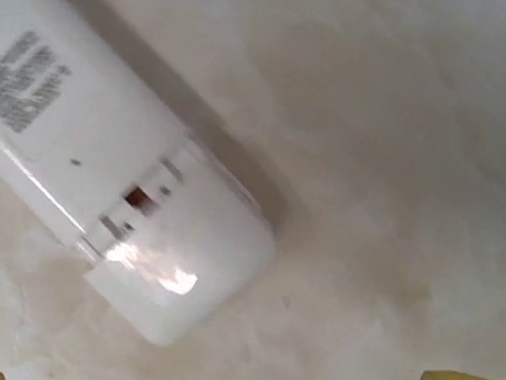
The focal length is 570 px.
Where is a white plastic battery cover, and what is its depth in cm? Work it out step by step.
Pixel: (2, 55)
Edges: (20, 196), (142, 82)
Span in pixels = √((142 - 20)² + (196 - 82)²) = 167 px
Physical span ≈ 5.2 cm
Distance = focal length · physical span / span in pixels = 570 · 5.2 / 167 = 17.7 cm
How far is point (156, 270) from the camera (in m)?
0.170
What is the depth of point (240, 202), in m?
0.171
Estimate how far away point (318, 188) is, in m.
0.187
